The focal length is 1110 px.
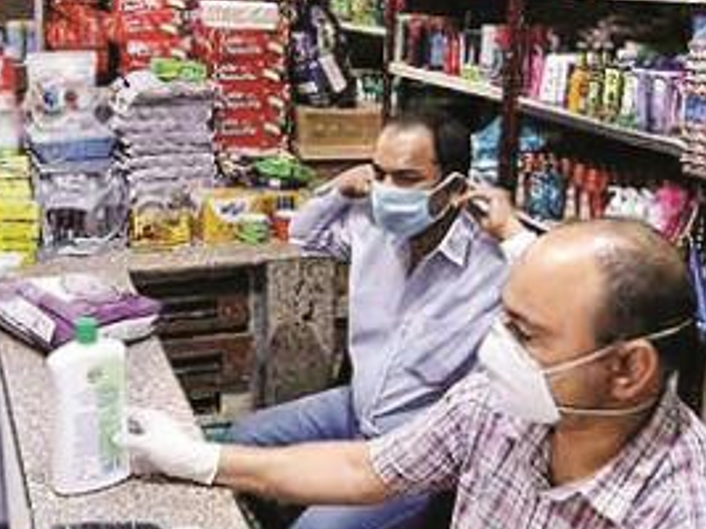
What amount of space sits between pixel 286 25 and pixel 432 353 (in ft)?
7.28

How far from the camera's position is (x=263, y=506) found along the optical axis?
305 centimetres

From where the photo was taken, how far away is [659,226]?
3186 mm

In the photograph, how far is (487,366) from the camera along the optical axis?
1687mm

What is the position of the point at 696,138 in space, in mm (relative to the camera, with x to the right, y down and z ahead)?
(859, -317, 2940)

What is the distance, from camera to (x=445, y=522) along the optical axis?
2.63 m

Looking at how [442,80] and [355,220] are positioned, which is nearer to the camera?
[355,220]

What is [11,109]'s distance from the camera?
3858 mm

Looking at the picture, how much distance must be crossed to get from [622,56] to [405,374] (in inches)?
48.5

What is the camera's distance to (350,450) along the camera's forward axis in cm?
206

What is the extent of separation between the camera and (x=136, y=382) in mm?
2410

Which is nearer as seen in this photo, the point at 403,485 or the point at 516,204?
the point at 403,485

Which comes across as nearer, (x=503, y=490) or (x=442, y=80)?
(x=503, y=490)

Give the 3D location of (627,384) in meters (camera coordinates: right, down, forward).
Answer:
(0.38, 0.17, 1.61)

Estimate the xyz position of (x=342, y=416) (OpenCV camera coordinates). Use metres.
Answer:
(-0.03, 0.43, 3.14)

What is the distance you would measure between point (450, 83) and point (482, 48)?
223 mm

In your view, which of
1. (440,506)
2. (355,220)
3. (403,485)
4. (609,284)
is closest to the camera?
(609,284)

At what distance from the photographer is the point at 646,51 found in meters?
3.39

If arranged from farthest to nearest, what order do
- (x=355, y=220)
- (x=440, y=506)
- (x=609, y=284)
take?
(x=355, y=220) → (x=440, y=506) → (x=609, y=284)

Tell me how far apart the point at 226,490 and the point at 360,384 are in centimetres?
110

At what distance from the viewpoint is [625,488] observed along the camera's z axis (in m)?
1.57

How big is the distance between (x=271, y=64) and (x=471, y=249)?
5.60 feet

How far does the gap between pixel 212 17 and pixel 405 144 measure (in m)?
1.68
